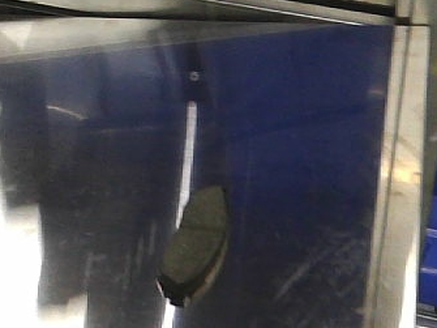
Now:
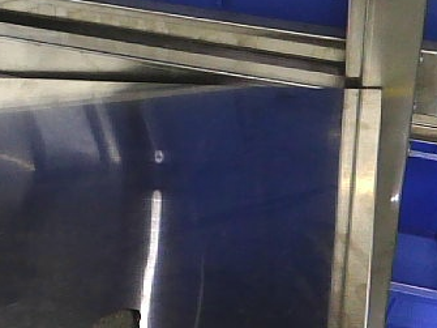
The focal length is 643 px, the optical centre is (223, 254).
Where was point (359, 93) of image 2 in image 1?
[408, 29]
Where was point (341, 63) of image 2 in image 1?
[392, 7]
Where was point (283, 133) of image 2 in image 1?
[341, 61]
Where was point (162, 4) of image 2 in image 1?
out of view
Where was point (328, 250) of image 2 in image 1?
[384, 147]
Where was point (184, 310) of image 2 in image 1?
[263, 190]
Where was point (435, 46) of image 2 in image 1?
out of view
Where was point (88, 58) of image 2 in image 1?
out of view
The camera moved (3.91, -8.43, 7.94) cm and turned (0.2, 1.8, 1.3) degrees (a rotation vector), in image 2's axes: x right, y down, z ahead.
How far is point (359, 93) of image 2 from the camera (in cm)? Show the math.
In image 1: (408, 29)
Lens distortion: small
Without the rotation = (408, 29) rotated by (-0.2, -1.8, -1.3) degrees = (381, 30)
Disparity in y = 30 − 93 = -63 px
Pixels from centre = 30 − 254 = -224 px
Depth = (focal length × move down − pixels from centre × move ahead) ÷ disparity = (643 × (-8.43) − (-224) × 7.94) ÷ (-63) = (-5420.49 − (-1778.56)) ÷ (-63) = -3641.93 ÷ (-63) = 57.8 cm
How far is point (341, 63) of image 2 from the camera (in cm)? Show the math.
In image 1: (392, 7)
Lens distortion: small
Without the rotation = (392, 7) rotated by (-0.2, -1.8, -1.3) degrees = (365, 8)
Disparity in y = 8 − 63 = -55 px
Pixels from centre = 8 − 254 = -246 px
Depth = (focal length × move down − pixels from centre × move ahead) ÷ disparity = (643 × (-8.43) − (-246) × 7.94) ÷ (-55) = (-5420.49 − (-1953.24)) ÷ (-55) = -3467.25 ÷ (-55) = 63.0 cm
